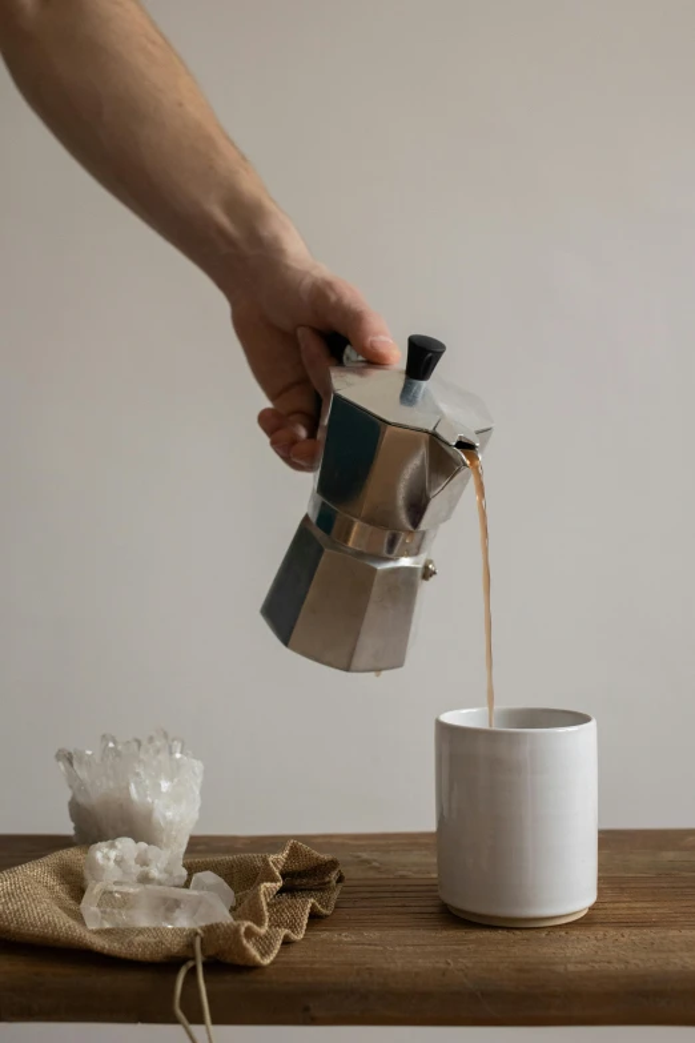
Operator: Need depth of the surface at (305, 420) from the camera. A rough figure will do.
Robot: Its depth is about 113 cm.
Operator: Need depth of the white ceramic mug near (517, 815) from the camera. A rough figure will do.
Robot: Its depth is about 87 cm.
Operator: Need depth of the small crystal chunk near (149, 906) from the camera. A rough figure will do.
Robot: Its depth is about 86 cm.
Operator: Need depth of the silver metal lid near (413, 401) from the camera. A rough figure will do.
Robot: Its depth is about 85 cm.
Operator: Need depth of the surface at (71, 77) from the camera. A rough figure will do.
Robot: Its depth is about 107 cm.
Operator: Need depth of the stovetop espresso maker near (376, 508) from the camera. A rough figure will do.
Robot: Its depth is about 85 cm.
